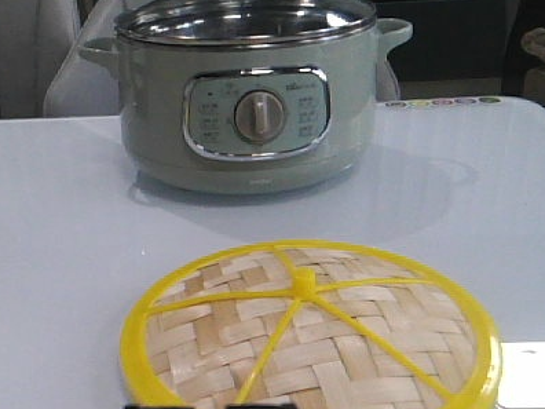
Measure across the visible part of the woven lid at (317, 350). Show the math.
Real size: about 21.3 cm
Edges: (144, 297), (492, 404)
Apparent size = sqrt((492 - 144)^2 + (404 - 297)^2) = 364 px
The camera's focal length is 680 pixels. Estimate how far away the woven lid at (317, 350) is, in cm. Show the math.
Distance from the camera = focal length * real size / apparent size = 680 * 21.3 / 364 = 39.8 cm
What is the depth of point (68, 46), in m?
1.325
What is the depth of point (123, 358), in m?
0.385
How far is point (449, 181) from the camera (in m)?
0.630
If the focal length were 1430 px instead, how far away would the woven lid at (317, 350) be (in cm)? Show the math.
Distance from the camera = focal length * real size / apparent size = 1430 * 21.3 / 364 = 83.7 cm
